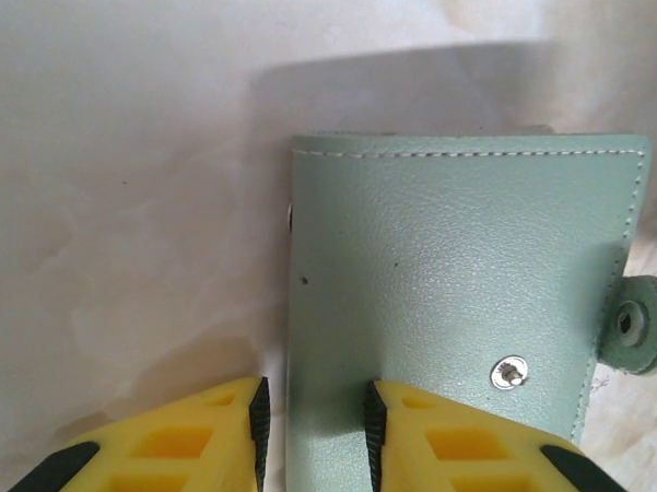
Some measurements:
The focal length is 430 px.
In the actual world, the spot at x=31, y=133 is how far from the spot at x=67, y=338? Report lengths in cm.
~3.5 centimetres
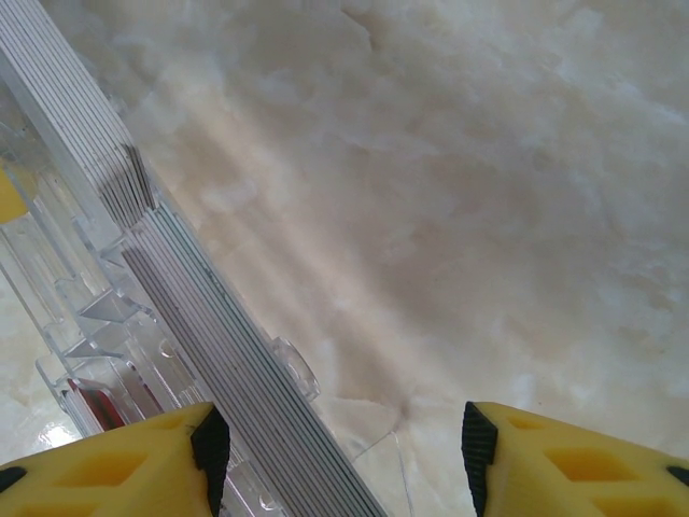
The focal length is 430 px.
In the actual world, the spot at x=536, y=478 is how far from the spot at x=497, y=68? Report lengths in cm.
~19.0 centimetres
